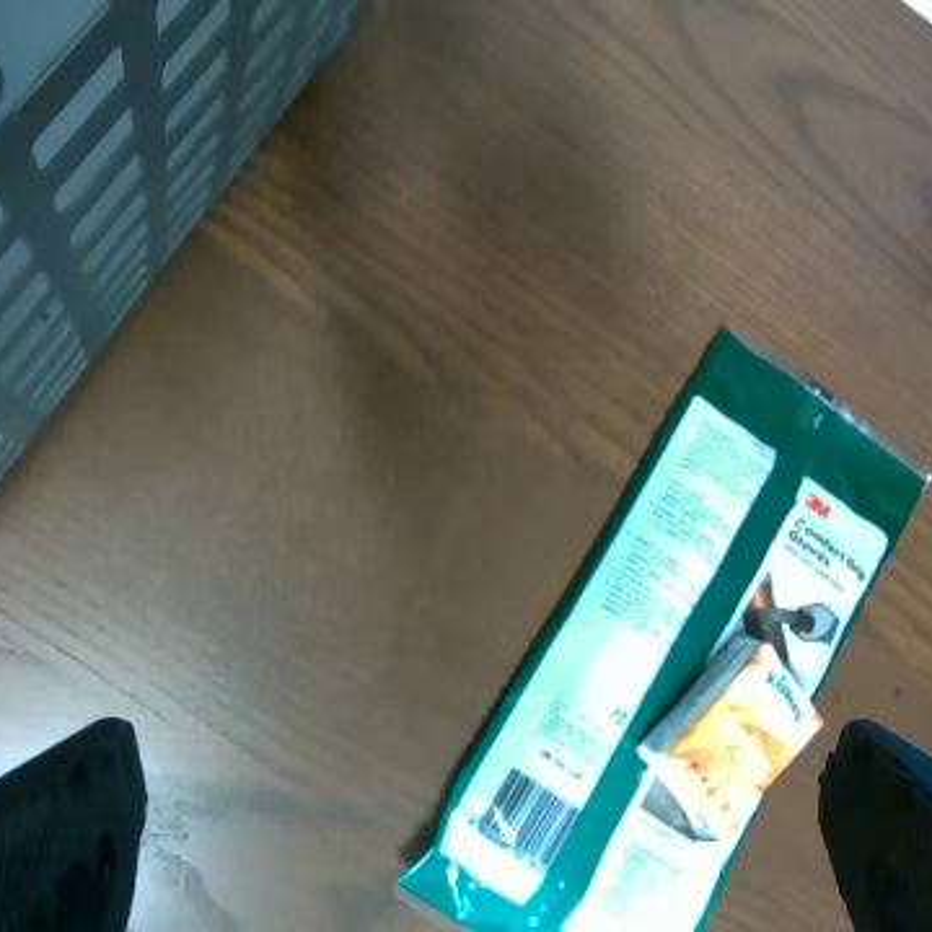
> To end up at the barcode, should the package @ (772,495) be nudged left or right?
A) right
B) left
B) left
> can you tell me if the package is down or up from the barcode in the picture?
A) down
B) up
B) up
